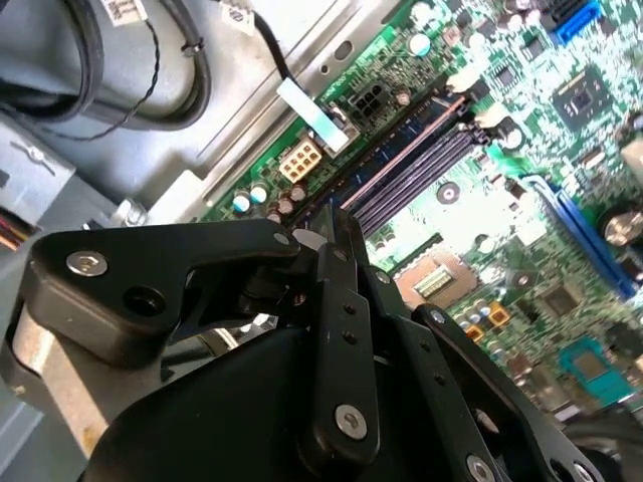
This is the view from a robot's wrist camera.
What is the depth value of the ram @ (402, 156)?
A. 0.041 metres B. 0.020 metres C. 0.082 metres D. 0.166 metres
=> D.
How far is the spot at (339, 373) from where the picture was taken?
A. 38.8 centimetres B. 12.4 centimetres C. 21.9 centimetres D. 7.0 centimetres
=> D.
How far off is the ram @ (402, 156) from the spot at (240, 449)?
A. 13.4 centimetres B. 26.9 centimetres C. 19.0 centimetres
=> A.
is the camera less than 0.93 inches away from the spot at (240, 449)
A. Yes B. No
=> B.
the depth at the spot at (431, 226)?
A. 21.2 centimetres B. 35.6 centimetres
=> A.
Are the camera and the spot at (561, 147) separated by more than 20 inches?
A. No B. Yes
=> A.
